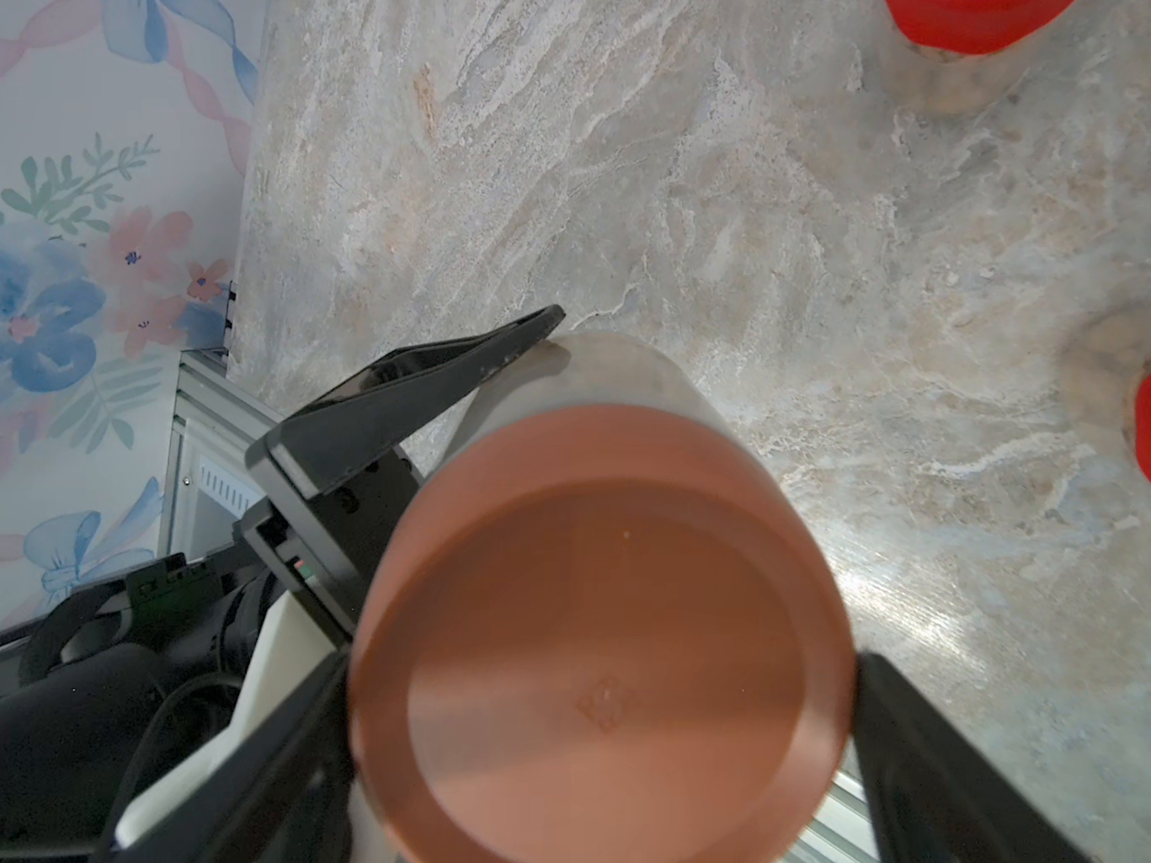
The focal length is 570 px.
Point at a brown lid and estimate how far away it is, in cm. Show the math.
Pixel: (604, 669)
Opposite edges: (358, 634), (849, 634)
Size in the image = 849 - 358 = 491 px
Physical size: about 7.3 cm
Depth = focal length * physical size / size in the image = 570 * 7.3 / 491 = 8.5 cm
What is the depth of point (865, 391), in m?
0.339
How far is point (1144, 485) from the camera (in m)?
0.288
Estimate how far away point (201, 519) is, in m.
0.633
